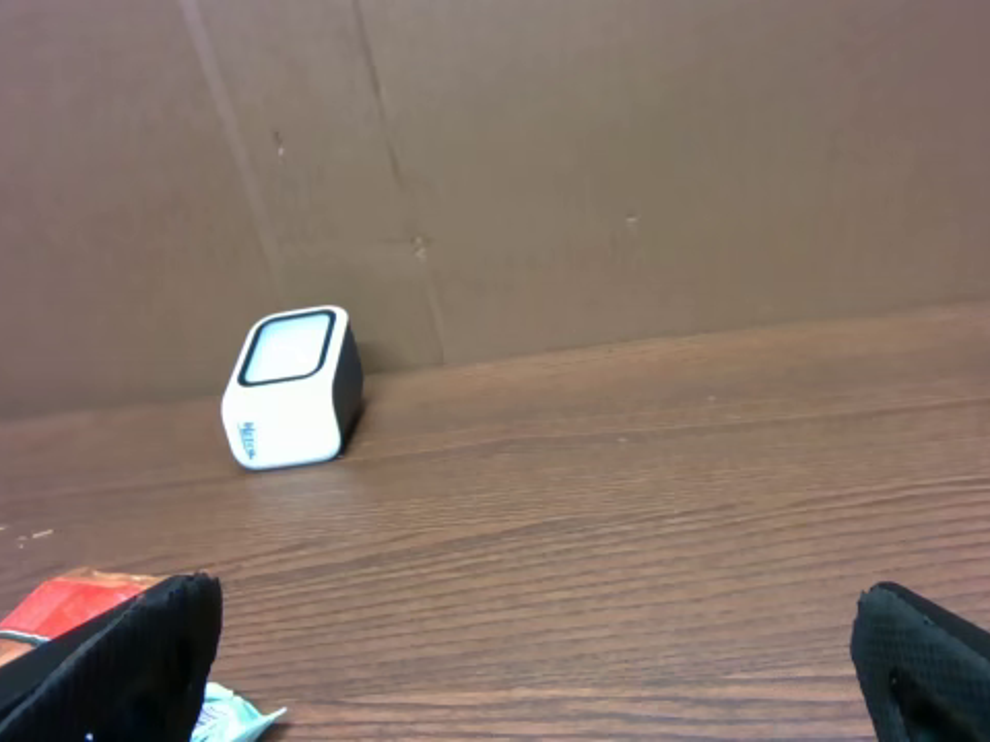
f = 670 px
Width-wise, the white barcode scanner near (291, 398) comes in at 11.0 cm.
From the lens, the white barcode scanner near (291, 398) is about 50.5 cm away.
